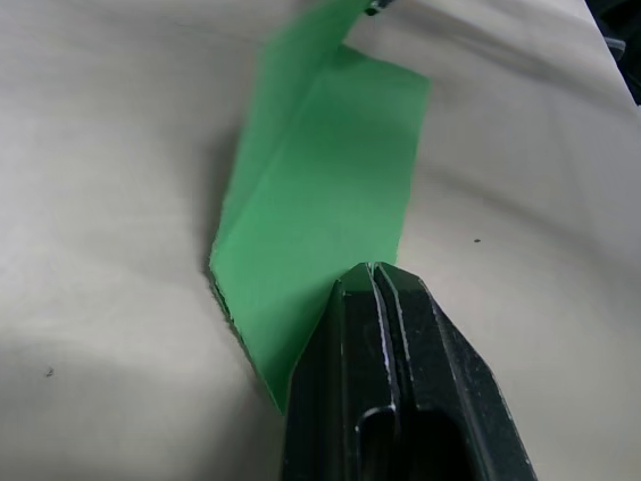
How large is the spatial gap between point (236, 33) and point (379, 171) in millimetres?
75

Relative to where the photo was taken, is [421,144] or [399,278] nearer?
[399,278]

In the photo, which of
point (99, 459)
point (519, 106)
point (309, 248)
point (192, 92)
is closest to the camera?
point (99, 459)

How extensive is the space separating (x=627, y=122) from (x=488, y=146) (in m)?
0.085

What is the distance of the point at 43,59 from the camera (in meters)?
0.125

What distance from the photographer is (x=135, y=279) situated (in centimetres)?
9.1

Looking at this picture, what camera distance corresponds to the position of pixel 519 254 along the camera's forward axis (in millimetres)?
122

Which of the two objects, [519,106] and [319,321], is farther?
[519,106]

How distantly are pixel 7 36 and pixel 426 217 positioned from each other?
12.7cm

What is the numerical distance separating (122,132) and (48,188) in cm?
2.4

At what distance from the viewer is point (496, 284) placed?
0.113 m

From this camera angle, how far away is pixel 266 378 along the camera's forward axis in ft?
0.286

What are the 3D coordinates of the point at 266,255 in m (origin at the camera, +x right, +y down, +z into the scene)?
(-0.012, 0.003, 0.097)

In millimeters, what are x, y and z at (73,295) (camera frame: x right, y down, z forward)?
(-47, 10, 87)

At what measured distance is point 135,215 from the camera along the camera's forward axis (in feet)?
0.329

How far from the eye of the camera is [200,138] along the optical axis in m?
0.119

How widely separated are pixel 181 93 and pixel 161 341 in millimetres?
75

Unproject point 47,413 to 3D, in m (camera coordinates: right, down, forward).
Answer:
(-0.045, 0.029, 0.074)

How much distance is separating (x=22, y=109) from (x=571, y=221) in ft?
0.511

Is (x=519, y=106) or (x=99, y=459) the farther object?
(x=519, y=106)

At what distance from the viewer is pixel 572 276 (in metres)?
0.121

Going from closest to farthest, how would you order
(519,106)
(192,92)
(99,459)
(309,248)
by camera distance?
(99,459), (309,248), (192,92), (519,106)

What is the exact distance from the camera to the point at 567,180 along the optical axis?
0.150 m
